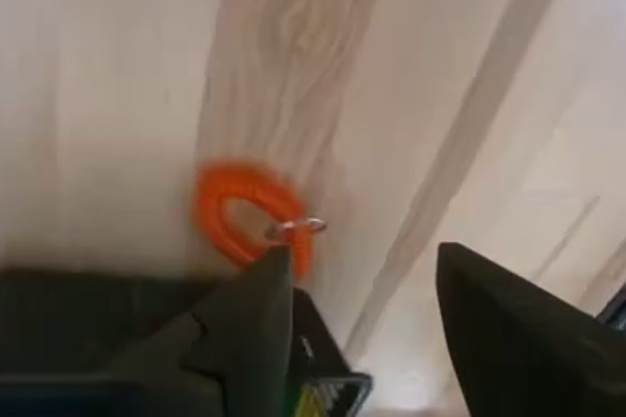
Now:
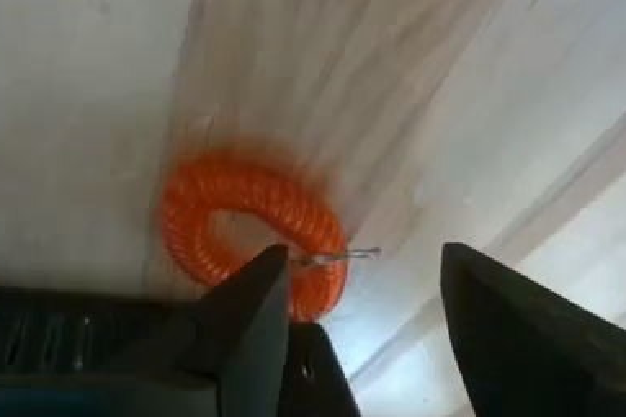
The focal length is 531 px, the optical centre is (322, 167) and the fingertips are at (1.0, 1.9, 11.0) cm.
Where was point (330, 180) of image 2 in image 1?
[290, 177]
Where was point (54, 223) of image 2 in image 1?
[131, 221]
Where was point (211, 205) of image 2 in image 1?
[223, 196]
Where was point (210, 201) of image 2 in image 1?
[221, 194]
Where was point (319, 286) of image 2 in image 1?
[296, 246]
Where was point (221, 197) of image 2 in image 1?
[228, 190]
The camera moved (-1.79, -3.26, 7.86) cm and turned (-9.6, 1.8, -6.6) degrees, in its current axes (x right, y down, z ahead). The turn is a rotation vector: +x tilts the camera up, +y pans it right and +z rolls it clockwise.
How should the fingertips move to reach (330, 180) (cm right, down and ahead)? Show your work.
Match in image 1: (290, 177)
Lens distortion: small
Corrected for the turn = (290, 177) rotated by (9.6, -1.8, 6.6) degrees = (277, 83)
Parallax in y = 83 - 180 = -97 px
Pixels from centre = 83 - 167 = -84 px
Depth = (focal length * move down - pixels from centre * move ahead) / parallax = (531 * (-3.26) - (-84) * 7.86) / (-97) = (-1731.06 - (-660.24)) / (-97) = -1070.82 / (-97) = 11.0 cm
Right of the camera = (x - centre x) * depth / focal length = (330 - 322) * 11.0 / 531 = 0.2 cm
Down from the camera = (y - centre y) * depth / focal length = (180 - 167) * 11.0 / 531 = 0.3 cm
Offset = (right, down, depth) - fingertips = (0.2, 0.3, 11.0) - (1.0, 1.9, 11.0) = (-0.8, -1.6, 0.0) cm
Between the fingers? maybe
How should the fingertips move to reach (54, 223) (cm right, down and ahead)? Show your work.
Match in image 1: (131, 221)
Lens distortion: small
Corrected for the turn = (131, 221) rotated by (9.6, -1.8, 6.6) degrees = (112, 109)
Parallax in y = 109 - 223 = -114 px
Pixels from centre = 109 - 167 = -58 px
Depth = (focal length * move down - pixels from centre * move ahead) / parallax = (531 * (-3.26) - (-58) * 7.86) / (-114) = (-1731.06 - (-455.88)) / (-114) = -1275.18 / (-114) = 11.2 cm
Right of the camera = (x - centre x) * depth / focal length = (54 - 322) * 11.2 / 531 = -5.7 cm
Down from the camera = (y - centre y) * depth / focal length = (223 - 167) * 11.2 / 531 = 1.2 cm
Offset = (right, down, depth) - fingertips = (-5.7, 1.2, 11.2) - (1.0, 1.9, 11.0) = (-6.7, -0.7, 0.2) cm
Between the fingers? no
